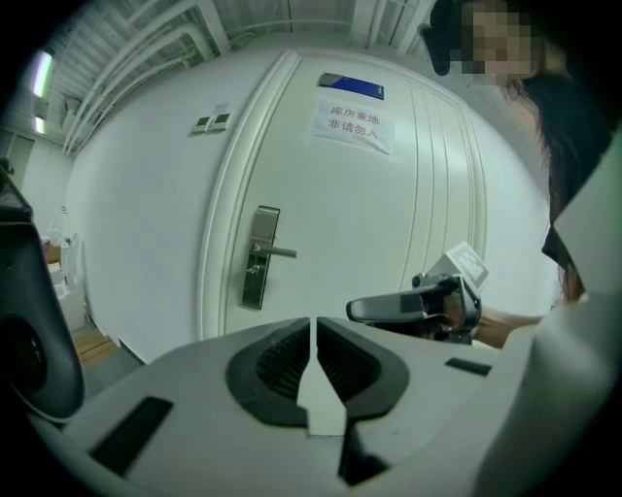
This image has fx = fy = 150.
Q1. Please verify whether the lens is less than 20 centimetres from the spot at pixel [279, 298].
A1. no

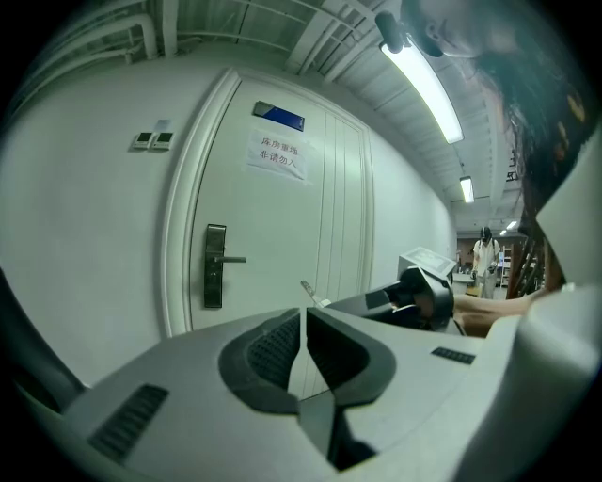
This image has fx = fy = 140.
Q2. Please verify whether the lens is less than 33 centimetres from the spot at pixel [302, 250].
A2. no

